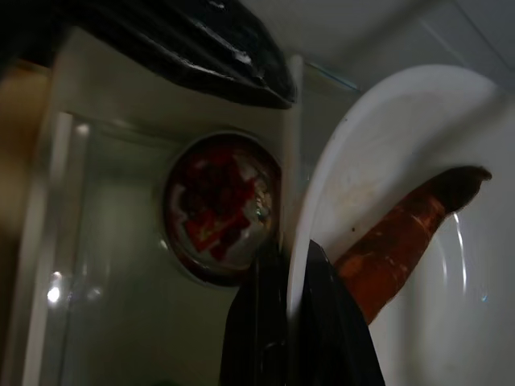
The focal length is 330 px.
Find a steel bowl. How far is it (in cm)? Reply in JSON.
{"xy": [219, 205], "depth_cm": 39.9}
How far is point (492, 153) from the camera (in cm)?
14.7
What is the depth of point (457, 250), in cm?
17.3
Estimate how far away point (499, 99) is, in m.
0.130
